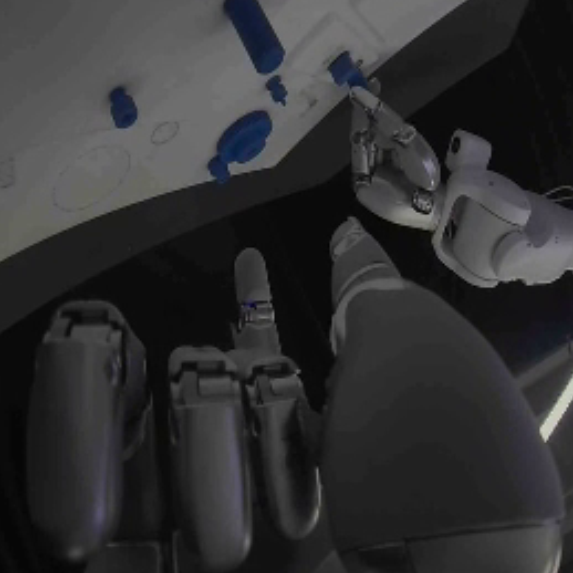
If I'm looking through this camera, how far away is the surface at x=240, y=54? (in inches) -> Looks like 6.9 in.
If I'm looking through this camera, how far away is the surface at x=408, y=94? (in inches) -> Looks like 19.8 in.
If I'm looking through this camera, how far away is the surface at x=377, y=67? (in inches) -> Looks like 12.7 in.
